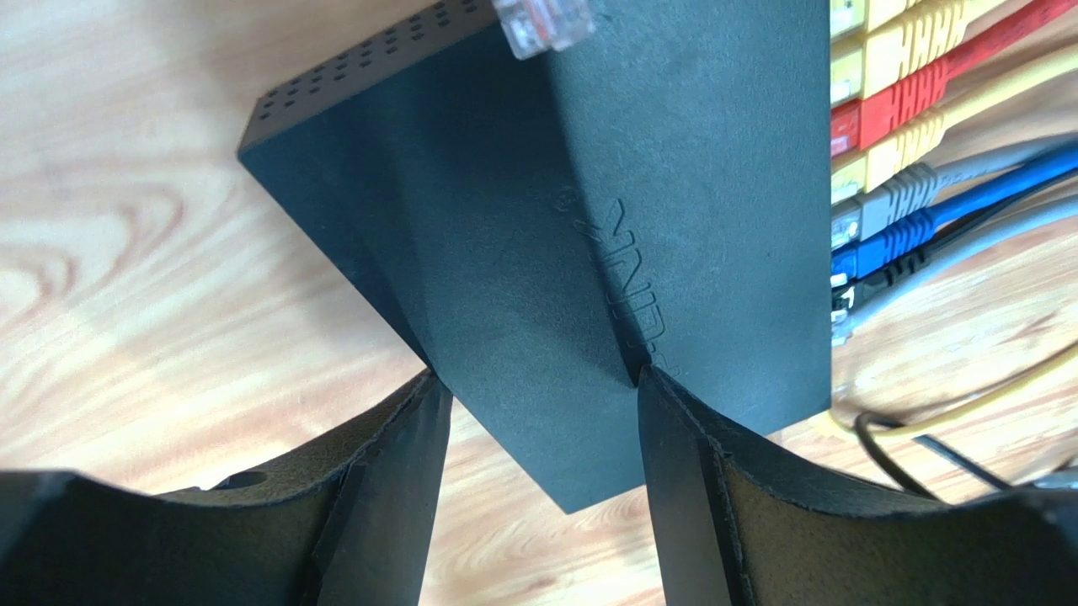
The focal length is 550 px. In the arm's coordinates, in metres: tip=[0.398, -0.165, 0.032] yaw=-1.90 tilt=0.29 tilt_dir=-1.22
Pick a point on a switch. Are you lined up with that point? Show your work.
Switch: pixel (569, 252)
Spot straight below the gripper: (543, 377)
Error right in the picture ~ 0.003 m
Error up in the picture ~ 0.047 m
Picture right, in the arm's axes = (cos(yaw), sin(yaw)) = (cos(-1.90), sin(-1.90)) = (-0.323, -0.946)
Picture up, in the arm's axes = (-sin(yaw), cos(yaw)) = (0.946, -0.323)
Move = error right * picture right + error up * picture up = 0.003 * (-0.323, -0.946) + 0.047 * (0.946, -0.323) = (0.043, -0.018) m
Target = tip + move = (0.398, -0.165) + (0.043, -0.018) = (0.441, -0.183) m
Length of the move = sqrt(0.043**2 + (-0.018)**2) = 0.047 m
Lined up (within 0.02 m)? 0.047 >= 0.02, so no
